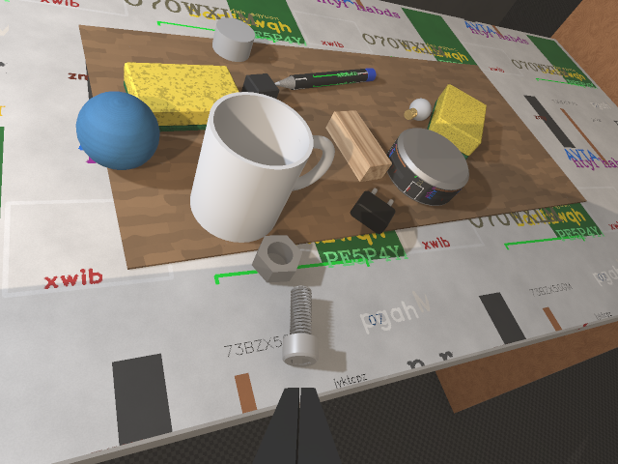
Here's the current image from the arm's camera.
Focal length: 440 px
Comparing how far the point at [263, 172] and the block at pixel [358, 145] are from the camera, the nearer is the point at [263, 172].
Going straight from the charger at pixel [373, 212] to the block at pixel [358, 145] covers 79 mm.
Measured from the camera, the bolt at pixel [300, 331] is 303 mm away.
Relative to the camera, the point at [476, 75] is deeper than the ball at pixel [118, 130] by 372 mm.
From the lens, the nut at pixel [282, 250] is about 346 mm away.
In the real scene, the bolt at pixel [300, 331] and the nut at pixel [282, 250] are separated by 71 mm, point to point.
